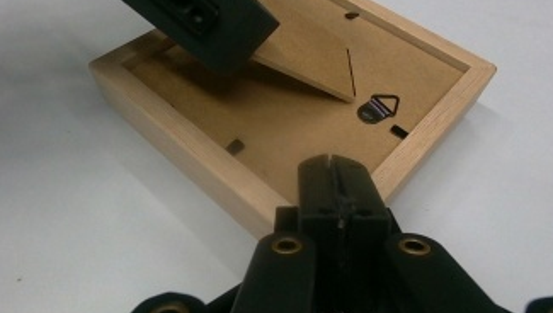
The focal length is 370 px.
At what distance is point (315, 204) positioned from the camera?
0.072 meters

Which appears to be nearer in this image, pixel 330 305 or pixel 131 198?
pixel 330 305

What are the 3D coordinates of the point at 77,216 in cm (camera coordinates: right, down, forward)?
(-7.6, 2.3, 14.3)

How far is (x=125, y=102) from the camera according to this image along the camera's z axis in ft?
0.474

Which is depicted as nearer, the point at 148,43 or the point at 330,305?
the point at 330,305

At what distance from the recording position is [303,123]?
13.1 centimetres

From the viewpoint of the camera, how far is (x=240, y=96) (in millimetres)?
144

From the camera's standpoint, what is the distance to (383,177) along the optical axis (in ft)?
0.371

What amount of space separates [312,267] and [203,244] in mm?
86

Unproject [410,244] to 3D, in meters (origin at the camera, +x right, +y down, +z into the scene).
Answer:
(0.025, 0.016, 0.066)

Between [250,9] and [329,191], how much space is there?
5.7 centimetres

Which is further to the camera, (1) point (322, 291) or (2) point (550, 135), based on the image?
(2) point (550, 135)

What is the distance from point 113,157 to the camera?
0.160 metres

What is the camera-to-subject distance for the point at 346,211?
0.068 m

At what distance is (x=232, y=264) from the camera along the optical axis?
5.25 inches

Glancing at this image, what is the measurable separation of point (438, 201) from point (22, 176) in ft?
0.559

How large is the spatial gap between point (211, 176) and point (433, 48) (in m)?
0.112

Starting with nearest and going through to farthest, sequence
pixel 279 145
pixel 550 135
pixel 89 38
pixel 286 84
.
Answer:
1. pixel 279 145
2. pixel 286 84
3. pixel 550 135
4. pixel 89 38

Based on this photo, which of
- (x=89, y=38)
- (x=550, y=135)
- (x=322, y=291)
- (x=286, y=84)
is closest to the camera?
(x=322, y=291)

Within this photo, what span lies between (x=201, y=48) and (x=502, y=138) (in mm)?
147

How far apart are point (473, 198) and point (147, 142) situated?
14.3 centimetres

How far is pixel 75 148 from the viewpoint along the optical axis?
0.162 meters

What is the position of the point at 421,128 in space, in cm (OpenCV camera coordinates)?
(5.3, -1.0, 13.3)
